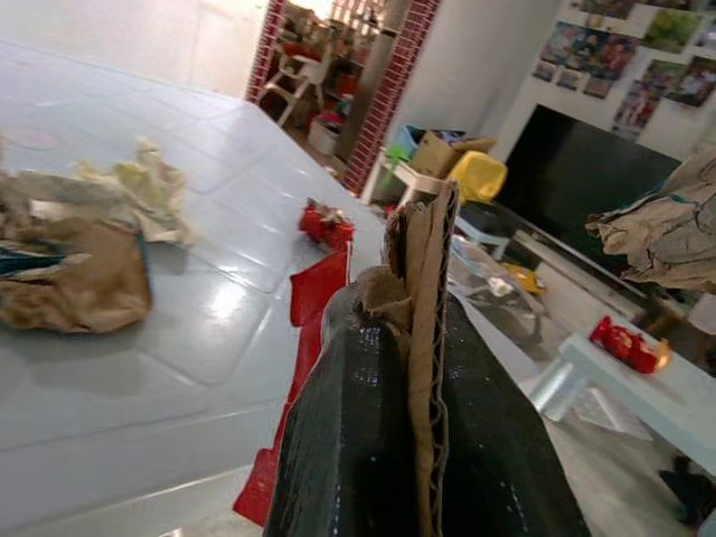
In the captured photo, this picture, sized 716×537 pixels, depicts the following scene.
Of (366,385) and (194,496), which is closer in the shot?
(366,385)

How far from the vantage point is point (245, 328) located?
313mm

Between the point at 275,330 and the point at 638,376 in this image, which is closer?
the point at 275,330

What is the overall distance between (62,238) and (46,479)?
13.9cm

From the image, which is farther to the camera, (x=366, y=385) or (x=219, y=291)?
(x=219, y=291)

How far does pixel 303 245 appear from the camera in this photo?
0.461 meters

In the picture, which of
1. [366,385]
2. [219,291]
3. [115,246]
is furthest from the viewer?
[219,291]

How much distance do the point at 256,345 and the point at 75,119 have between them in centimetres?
42.4

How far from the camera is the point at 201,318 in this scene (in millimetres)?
304

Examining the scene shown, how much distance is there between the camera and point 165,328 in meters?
0.282

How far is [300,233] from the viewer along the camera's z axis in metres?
0.482

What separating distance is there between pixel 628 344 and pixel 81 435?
1.278 metres

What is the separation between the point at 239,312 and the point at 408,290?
26.1 cm

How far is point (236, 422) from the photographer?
0.792 feet

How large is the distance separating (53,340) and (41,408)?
1.86 inches

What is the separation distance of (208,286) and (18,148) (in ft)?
0.809

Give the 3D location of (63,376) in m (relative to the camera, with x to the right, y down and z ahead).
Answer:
(-0.149, 0.056, 0.226)

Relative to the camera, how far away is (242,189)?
53.3 cm

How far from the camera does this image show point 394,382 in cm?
6.5

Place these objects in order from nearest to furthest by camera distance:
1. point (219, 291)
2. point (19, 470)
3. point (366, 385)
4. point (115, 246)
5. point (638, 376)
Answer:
point (366, 385) → point (19, 470) → point (115, 246) → point (219, 291) → point (638, 376)

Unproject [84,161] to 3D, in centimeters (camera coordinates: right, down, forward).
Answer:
(-27.0, -10.1, 44.1)

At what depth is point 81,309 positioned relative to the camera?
25.3 centimetres

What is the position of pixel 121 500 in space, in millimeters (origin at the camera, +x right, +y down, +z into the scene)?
(-99, 98, 187)
